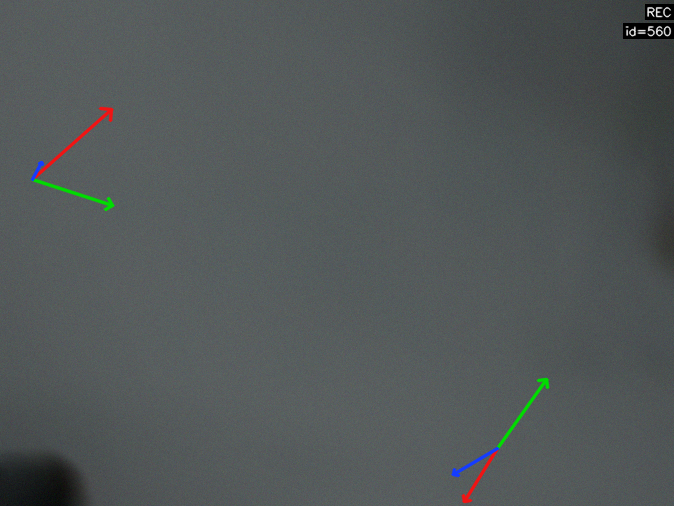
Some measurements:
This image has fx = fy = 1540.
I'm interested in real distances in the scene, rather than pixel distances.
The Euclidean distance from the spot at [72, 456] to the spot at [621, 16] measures 176 millimeters.
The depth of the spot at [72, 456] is 400 millimeters.
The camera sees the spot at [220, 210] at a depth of 385 millimeters.
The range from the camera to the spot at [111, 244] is 387 millimeters.
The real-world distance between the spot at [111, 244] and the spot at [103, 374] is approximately 34 millimeters.
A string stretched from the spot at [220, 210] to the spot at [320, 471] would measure 72 millimeters.
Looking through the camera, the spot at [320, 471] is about 401 millimeters away.
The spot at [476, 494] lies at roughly 402 millimeters from the camera.
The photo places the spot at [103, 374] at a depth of 395 millimeters.
